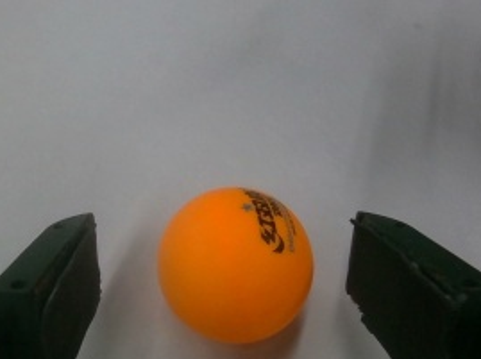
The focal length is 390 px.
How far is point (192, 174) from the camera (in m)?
0.145
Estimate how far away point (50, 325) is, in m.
0.068
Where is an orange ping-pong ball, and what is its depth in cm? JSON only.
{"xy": [236, 265], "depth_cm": 8.4}
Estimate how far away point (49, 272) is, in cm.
7.0
